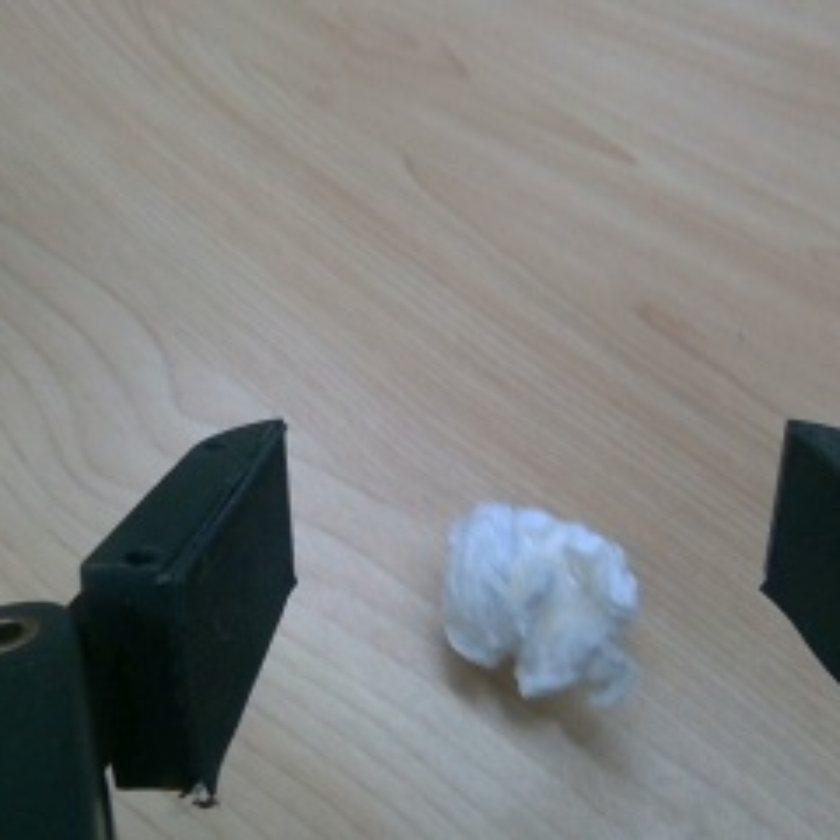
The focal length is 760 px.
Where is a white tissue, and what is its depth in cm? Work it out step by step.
Position in the image: (537, 586)
Edges: (445, 597), (633, 611)
Size in pixels = √((633 − 445)² + (611 − 597)²) = 189 px
Real size ≈ 3.6 cm
Depth = focal length × real size / size in pixels = 760 × 3.6 / 189 = 14.5 cm
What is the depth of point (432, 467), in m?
0.19
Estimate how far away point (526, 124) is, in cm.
25.9
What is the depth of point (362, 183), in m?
0.24
